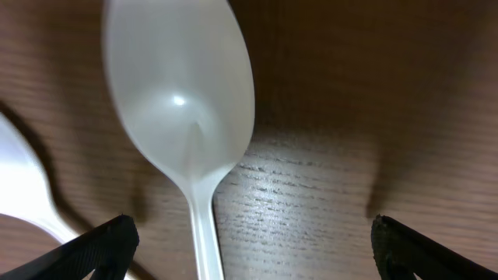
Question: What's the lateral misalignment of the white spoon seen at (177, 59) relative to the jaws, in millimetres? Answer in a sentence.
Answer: The arm's lateral step to align the jaws with the white spoon seen at (177, 59) is 20 mm left.

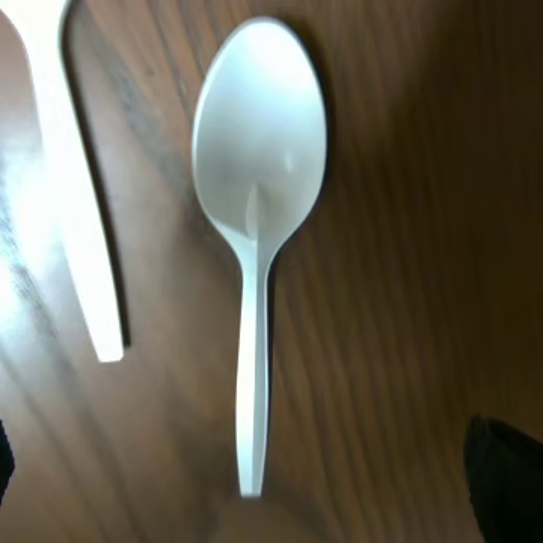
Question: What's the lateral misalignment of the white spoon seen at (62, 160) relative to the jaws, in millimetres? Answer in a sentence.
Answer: The arm's lateral step to align the jaws with the white spoon seen at (62, 160) is 50 mm left.

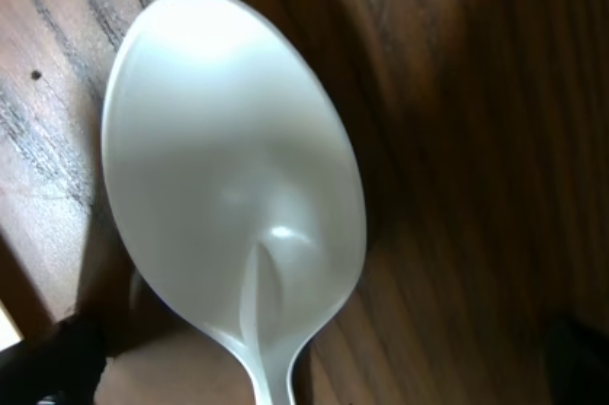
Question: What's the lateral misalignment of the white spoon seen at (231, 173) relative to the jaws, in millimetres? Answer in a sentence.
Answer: The arm's lateral step to align the jaws with the white spoon seen at (231, 173) is 13 mm left.

